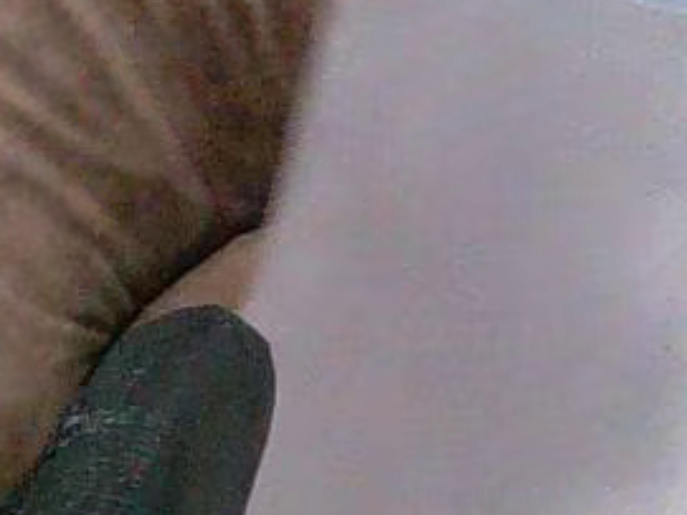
What distance is pixel 160,285 from the camera at? [cm] Just the number. Answer: 68.7
What's the distance from my viewpoint to pixel 216,105? [cm] Just the number. Answer: 65.5
How far is pixel 46,206 located from pixel 160,285? [cm] Just the number. Answer: 11.4
Find the depth of pixel 186,191. [cm] Just the number. Answer: 67.2
distance camera pixel 11,110
[cm] Just the number. Answer: 57.2
